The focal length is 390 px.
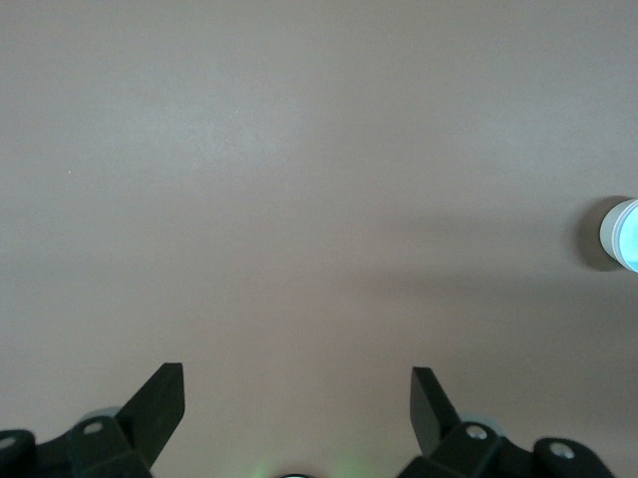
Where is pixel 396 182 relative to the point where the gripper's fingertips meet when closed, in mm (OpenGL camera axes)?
(125, 156, -435)

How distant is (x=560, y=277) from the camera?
2.022ft

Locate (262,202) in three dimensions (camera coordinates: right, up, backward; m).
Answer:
(-0.094, 0.064, -0.611)

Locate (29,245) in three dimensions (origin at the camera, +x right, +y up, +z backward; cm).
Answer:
(-48.4, -0.4, -63.3)

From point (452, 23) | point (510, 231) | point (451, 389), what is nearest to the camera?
point (452, 23)

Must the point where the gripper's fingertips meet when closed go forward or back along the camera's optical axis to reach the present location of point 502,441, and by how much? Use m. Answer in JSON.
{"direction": "back", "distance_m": 0.061}

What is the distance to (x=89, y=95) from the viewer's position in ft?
1.93

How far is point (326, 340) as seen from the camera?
2.122ft

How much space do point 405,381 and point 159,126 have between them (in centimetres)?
57.4

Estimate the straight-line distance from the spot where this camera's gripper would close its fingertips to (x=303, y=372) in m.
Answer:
0.52

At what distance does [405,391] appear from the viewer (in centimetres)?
65.4

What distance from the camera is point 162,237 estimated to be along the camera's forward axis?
625 millimetres

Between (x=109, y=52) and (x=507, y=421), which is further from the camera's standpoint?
(x=507, y=421)

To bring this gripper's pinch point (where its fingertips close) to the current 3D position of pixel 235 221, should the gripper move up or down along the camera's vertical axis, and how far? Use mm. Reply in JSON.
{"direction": "up", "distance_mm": 97}

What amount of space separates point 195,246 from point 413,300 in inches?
14.34

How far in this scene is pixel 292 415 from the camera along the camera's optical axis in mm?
673

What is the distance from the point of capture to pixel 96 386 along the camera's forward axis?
676 millimetres

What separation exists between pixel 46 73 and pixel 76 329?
16.29 inches

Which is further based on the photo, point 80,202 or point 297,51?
point 80,202

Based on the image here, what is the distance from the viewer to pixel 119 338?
0.66 metres

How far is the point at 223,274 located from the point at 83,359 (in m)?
0.30

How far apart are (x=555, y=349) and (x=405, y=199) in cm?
35.6

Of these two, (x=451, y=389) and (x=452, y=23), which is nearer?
(x=452, y=23)

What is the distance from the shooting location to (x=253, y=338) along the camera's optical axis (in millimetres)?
651

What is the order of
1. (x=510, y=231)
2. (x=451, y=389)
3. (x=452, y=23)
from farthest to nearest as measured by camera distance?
(x=451, y=389), (x=510, y=231), (x=452, y=23)

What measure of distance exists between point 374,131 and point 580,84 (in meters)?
0.31

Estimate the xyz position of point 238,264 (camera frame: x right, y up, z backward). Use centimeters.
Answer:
(-13.6, -3.4, -63.0)
